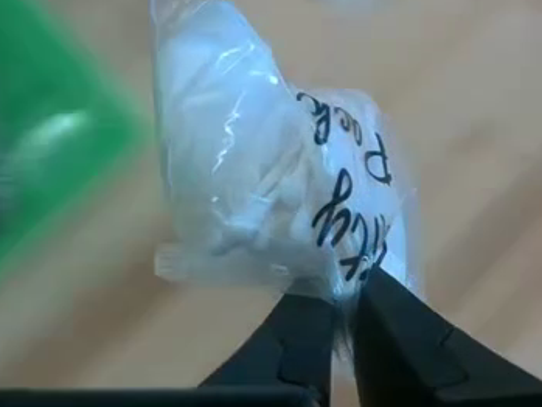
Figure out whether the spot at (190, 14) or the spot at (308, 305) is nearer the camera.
The spot at (308, 305)
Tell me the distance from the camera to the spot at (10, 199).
~24.9 cm
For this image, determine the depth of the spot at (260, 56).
~11.0 cm
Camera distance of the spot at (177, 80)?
~10.5 cm
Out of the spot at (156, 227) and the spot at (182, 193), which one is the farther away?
The spot at (156, 227)
